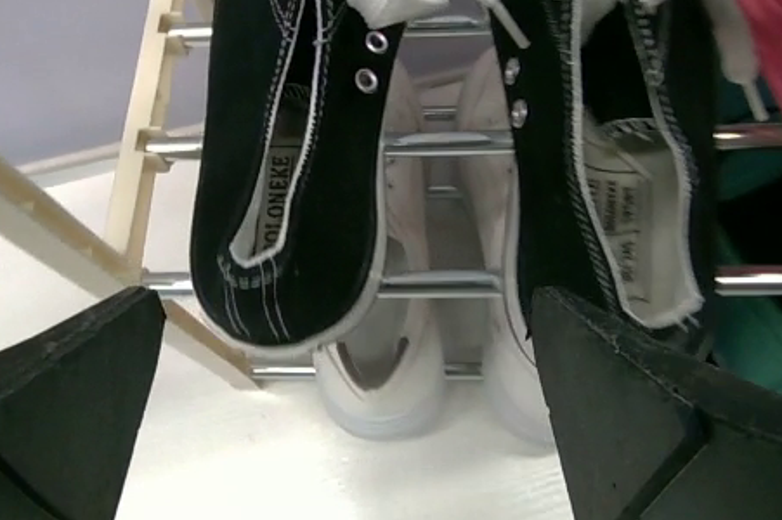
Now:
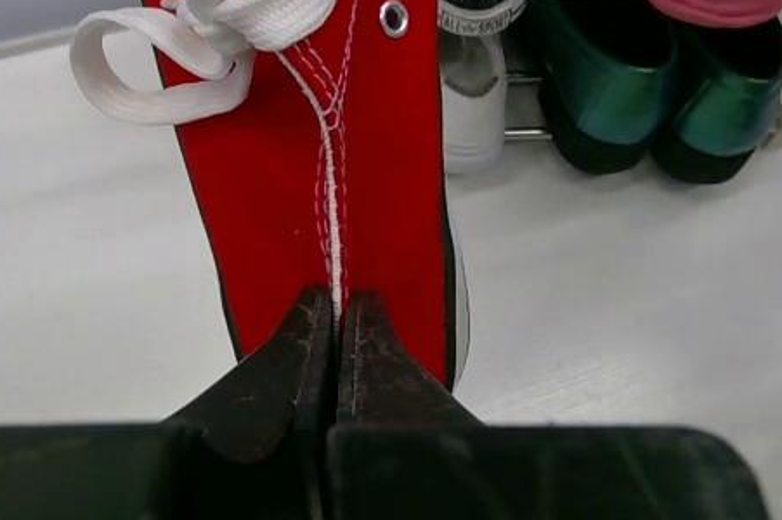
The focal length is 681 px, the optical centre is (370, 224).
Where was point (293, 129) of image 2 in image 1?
moved
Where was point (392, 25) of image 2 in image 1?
moved
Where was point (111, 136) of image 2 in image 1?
hidden
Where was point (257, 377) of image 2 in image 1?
on the gripper
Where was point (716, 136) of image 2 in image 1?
out of view
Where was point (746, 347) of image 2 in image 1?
out of view
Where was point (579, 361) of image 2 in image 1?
out of view
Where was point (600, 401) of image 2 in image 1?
out of view
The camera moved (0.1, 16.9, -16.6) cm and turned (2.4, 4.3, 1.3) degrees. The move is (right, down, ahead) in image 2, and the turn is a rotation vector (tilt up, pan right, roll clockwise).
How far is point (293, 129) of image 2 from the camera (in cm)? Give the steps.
Same point in image 1: it moved, so can't triangulate
Estimated depth ~ 14.3 cm
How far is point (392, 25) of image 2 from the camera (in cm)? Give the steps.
Same point in image 1: it moved, so can't triangulate
Estimated depth ~ 14.9 cm
